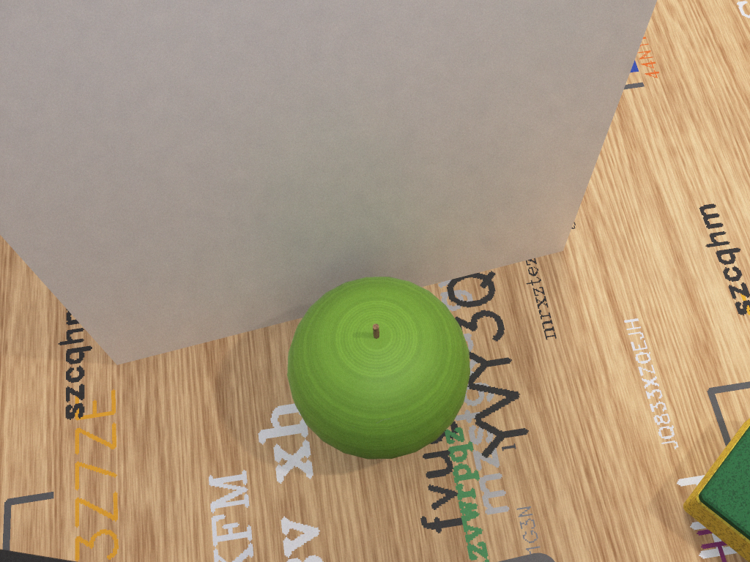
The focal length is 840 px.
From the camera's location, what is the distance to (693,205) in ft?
1.501

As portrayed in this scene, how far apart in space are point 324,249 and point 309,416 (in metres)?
0.074

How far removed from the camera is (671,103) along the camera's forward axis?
48.7 centimetres

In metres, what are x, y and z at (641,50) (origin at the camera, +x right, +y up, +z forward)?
(0.160, 0.138, 0.504)

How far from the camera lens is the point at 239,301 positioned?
0.400m

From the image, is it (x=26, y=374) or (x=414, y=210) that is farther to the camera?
(x=26, y=374)

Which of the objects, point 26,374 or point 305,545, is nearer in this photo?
point 305,545

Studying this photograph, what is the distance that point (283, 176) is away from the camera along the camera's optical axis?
317mm

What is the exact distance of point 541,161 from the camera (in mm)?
358

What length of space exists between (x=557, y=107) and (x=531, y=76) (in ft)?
0.089

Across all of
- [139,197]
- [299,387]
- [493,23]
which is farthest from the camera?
[299,387]

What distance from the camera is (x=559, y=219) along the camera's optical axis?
41.3 centimetres

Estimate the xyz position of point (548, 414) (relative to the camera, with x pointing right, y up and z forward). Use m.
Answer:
(0.084, -0.065, 0.410)

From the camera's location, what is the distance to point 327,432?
360 mm

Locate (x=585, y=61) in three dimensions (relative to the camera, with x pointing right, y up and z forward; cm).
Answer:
(7.6, 7.9, 30.3)

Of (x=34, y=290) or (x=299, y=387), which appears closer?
(x=299, y=387)

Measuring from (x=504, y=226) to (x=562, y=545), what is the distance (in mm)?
150

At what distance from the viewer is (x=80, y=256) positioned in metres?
0.329

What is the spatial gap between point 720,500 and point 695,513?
0.070ft

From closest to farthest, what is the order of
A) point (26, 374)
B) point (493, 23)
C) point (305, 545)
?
point (493, 23) < point (305, 545) < point (26, 374)

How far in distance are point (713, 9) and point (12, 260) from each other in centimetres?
43.7

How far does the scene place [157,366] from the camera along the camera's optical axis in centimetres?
42.6

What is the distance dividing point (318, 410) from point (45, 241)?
0.128 m
